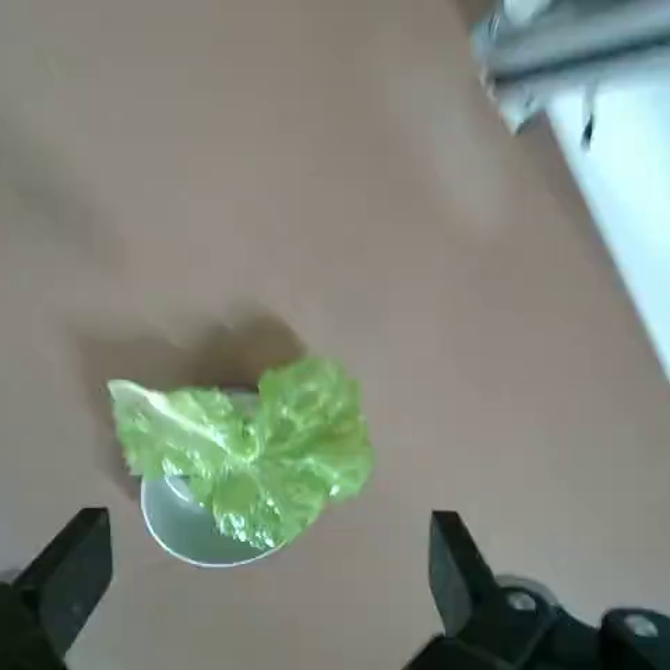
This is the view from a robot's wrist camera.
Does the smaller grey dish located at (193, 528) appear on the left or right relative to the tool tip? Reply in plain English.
Relative to the end effector, the smaller grey dish located at (193, 528) falls on the left.

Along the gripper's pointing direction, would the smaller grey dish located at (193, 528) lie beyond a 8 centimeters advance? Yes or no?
Yes.

